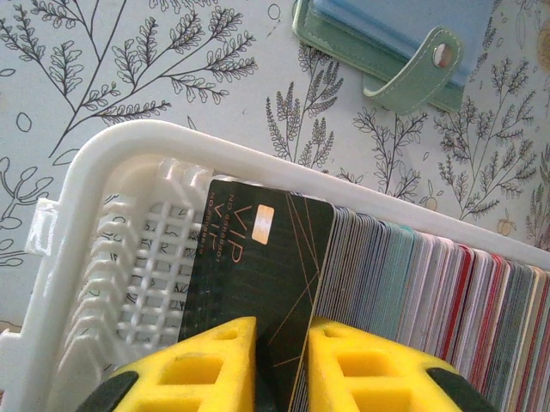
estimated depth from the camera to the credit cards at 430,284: 11.4 centimetres
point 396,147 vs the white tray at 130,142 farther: point 396,147
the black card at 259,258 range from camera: 9.3 centimetres
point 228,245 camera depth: 10.6 centimetres
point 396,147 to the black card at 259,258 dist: 11.5 centimetres
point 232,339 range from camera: 7.7 centimetres
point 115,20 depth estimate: 12.0 centimetres
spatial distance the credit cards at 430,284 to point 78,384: 13.3 centimetres
